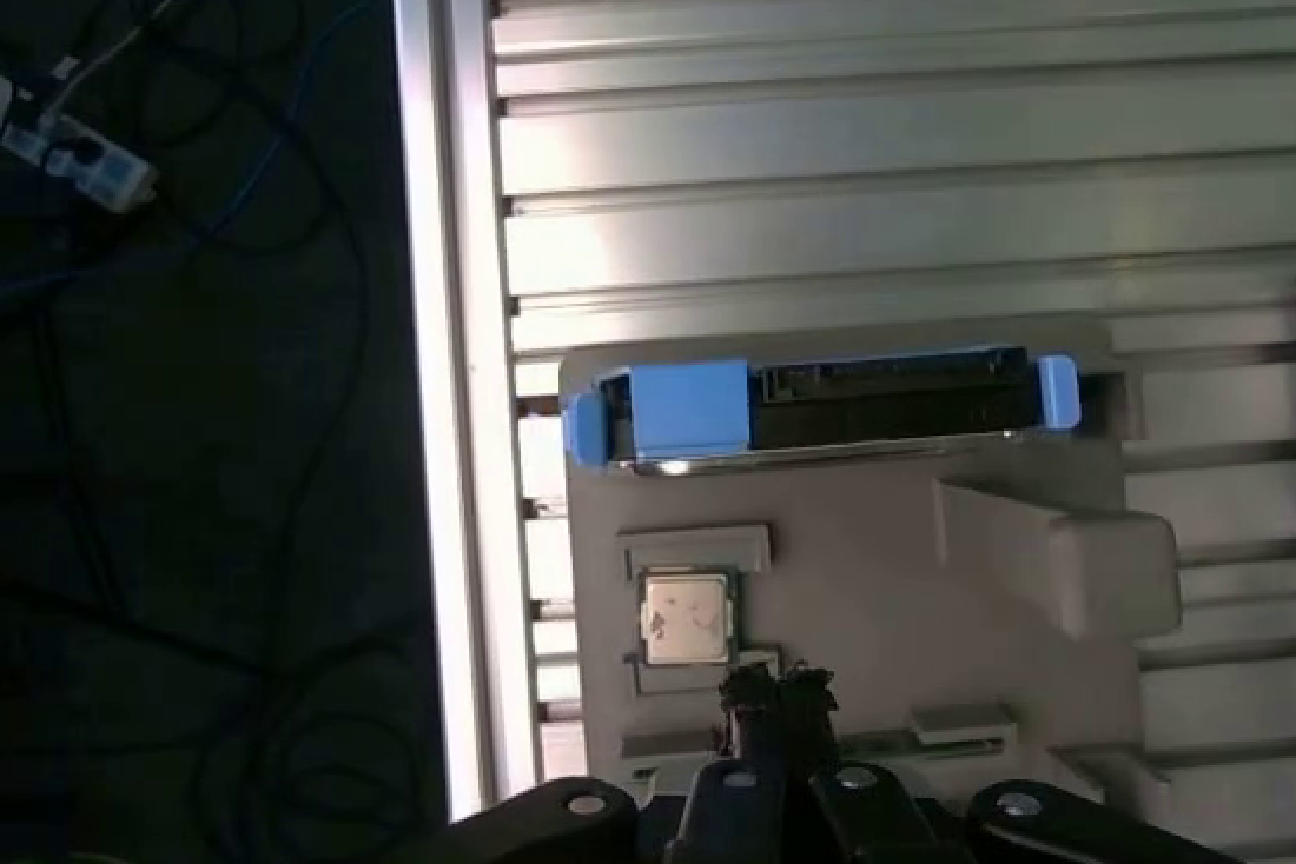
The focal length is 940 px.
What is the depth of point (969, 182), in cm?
37.4
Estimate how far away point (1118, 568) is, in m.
0.224
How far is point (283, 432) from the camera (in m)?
1.163
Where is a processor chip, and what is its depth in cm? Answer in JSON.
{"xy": [686, 606], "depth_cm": 34.4}
